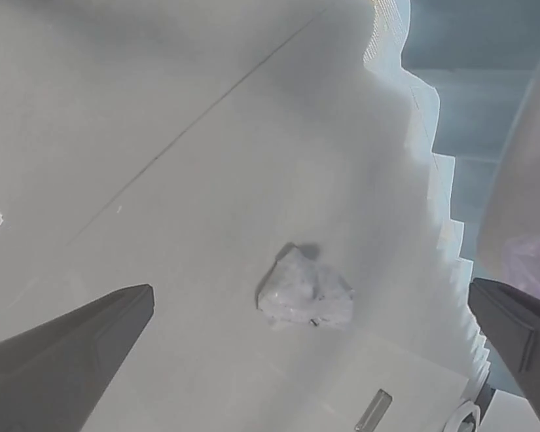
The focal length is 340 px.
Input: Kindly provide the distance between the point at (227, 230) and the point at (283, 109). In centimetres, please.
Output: 16.4 cm
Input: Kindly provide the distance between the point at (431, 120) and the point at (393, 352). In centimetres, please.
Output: 56.4 cm
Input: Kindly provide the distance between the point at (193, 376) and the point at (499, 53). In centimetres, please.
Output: 61.5 cm
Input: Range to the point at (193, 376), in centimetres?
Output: 45.1 cm
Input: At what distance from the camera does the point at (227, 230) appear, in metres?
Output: 0.410 m
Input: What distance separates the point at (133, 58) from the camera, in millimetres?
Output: 289 mm
